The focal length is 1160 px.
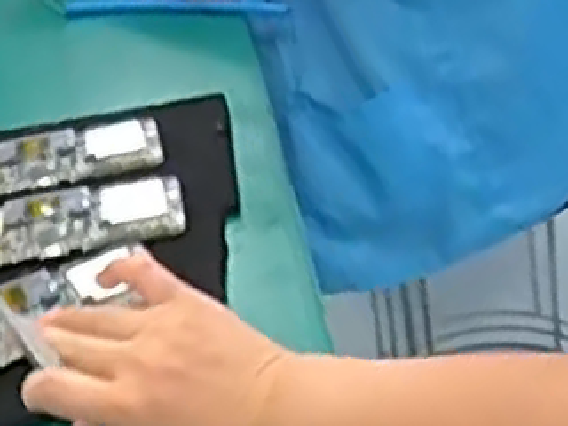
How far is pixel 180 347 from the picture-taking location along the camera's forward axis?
535 mm

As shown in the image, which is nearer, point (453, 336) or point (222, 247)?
point (222, 247)

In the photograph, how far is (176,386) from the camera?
52.6 cm

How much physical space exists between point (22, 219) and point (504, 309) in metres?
0.976

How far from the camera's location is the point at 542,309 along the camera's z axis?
155.6 centimetres

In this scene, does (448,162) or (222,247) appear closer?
(222,247)

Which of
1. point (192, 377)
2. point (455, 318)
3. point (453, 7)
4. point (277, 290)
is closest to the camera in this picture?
point (192, 377)

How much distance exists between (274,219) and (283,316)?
2.34 inches

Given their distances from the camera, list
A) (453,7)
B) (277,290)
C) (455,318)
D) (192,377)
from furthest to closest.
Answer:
1. (455,318)
2. (453,7)
3. (277,290)
4. (192,377)

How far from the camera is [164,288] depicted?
55.4 cm

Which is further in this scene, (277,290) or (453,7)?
(453,7)

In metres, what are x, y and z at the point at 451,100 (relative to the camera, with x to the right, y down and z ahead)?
(0.152, -0.102, 1.061)

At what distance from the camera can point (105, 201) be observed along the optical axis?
0.754 metres

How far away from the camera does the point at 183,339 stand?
0.538m

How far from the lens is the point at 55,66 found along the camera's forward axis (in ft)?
3.176

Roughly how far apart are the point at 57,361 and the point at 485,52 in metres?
0.620

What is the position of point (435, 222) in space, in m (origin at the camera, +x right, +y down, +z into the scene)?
(0.146, 0.009, 1.127)

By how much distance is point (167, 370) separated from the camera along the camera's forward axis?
52.8 centimetres

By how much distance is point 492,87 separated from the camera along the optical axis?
1.068m

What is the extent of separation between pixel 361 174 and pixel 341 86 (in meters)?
0.086

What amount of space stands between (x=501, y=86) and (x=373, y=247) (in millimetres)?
198

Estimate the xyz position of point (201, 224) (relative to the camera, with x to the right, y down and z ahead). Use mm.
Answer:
(-52, 7, 736)

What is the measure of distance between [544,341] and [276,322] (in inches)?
37.94
